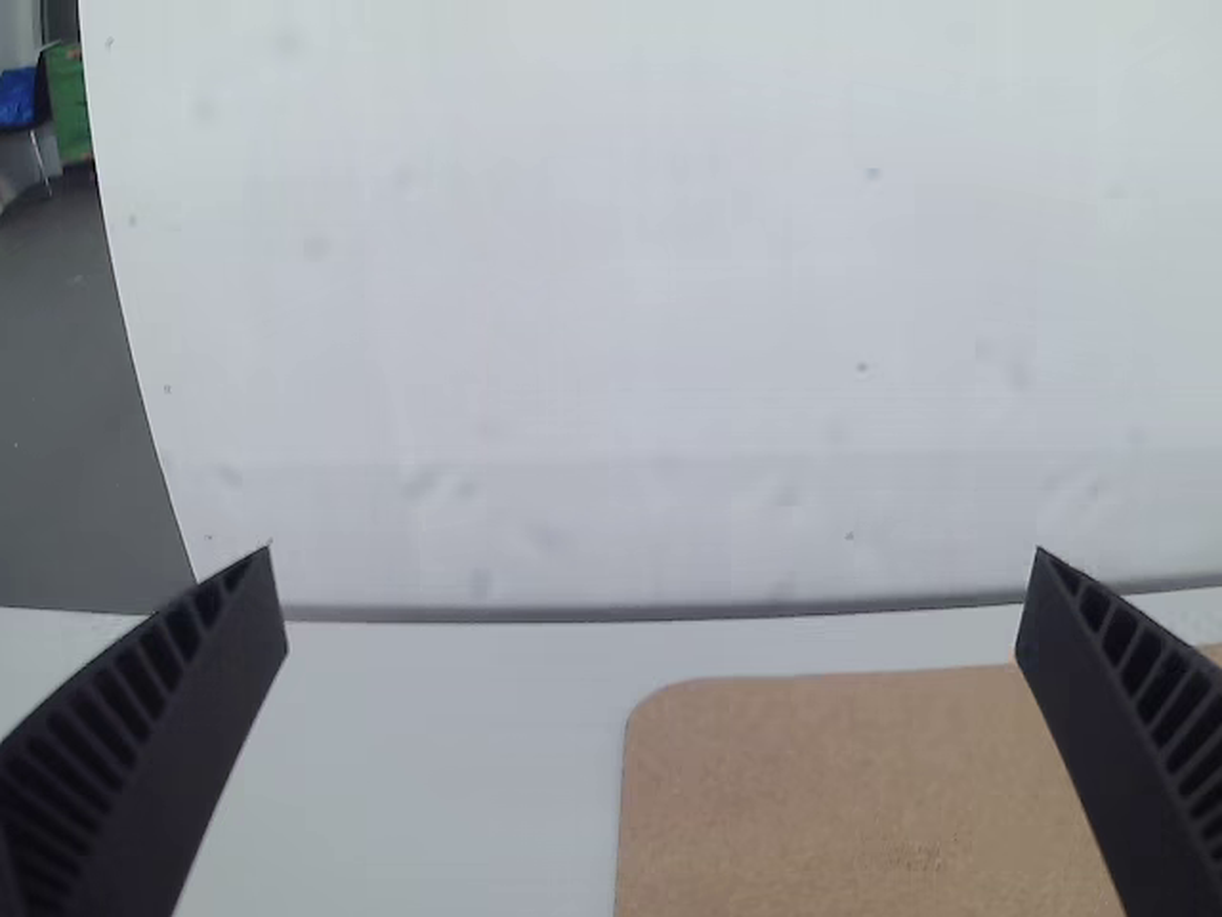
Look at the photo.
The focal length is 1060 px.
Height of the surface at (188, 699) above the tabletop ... 12 inches
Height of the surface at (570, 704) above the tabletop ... 0 inches
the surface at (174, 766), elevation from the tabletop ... 12 inches
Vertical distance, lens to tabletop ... 15 inches
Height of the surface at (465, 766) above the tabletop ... 0 inches
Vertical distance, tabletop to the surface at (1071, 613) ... 11 inches
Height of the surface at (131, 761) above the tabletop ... 12 inches
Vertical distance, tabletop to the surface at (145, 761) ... 12 inches
